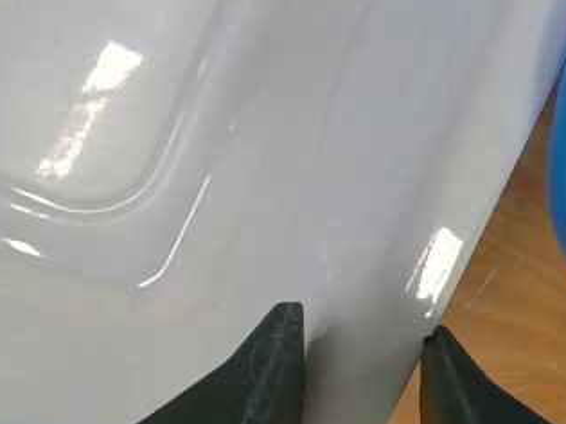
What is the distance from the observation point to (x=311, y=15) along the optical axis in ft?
0.83

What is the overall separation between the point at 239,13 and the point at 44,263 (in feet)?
0.38

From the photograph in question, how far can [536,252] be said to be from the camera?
29.3 cm

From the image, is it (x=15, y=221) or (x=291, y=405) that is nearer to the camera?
(x=291, y=405)

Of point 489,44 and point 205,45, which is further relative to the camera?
point 205,45

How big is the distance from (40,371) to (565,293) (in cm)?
21.9

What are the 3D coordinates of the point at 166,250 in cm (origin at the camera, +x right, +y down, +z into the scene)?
(-4.3, 1.5, 27.2)

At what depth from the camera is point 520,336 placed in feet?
0.98

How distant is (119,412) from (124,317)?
1.53 inches

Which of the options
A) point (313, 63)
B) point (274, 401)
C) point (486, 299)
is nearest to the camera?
point (274, 401)

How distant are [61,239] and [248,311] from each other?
2.88 inches

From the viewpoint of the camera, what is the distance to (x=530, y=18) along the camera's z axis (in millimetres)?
134

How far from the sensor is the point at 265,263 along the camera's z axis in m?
0.26

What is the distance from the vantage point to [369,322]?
137 mm

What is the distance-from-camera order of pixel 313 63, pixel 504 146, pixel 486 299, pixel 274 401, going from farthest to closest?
pixel 486 299
pixel 313 63
pixel 504 146
pixel 274 401

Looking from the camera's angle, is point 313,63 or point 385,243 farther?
point 313,63

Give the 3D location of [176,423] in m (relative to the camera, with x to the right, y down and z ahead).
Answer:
(-0.013, 0.026, 0.089)

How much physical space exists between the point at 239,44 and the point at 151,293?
0.325 ft

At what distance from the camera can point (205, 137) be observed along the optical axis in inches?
10.47

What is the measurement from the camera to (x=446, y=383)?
0.339 feet

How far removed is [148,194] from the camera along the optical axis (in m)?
0.27

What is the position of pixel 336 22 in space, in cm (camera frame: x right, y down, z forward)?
(1.9, -6.5, 24.6)

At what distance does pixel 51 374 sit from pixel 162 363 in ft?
0.14
